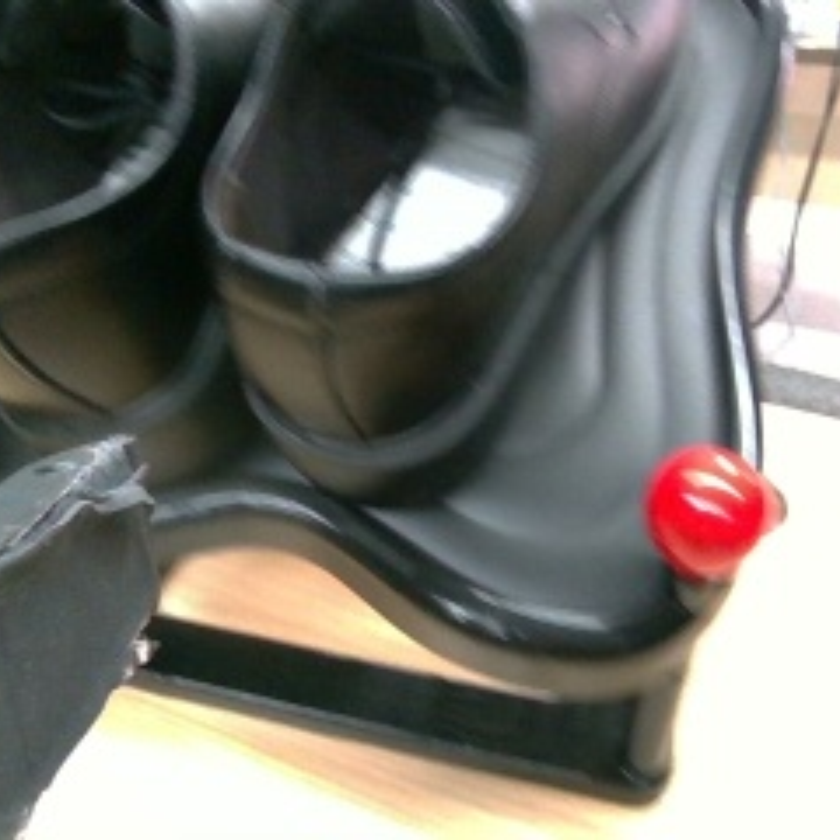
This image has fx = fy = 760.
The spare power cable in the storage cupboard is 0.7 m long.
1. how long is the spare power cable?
0.7 m
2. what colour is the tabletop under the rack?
light wood, pale tan
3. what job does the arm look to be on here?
It looks like it's placing shoes on a rack or picking them up from it.
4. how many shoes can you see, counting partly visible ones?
There are two shoes in view.
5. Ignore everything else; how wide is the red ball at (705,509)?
30 mm
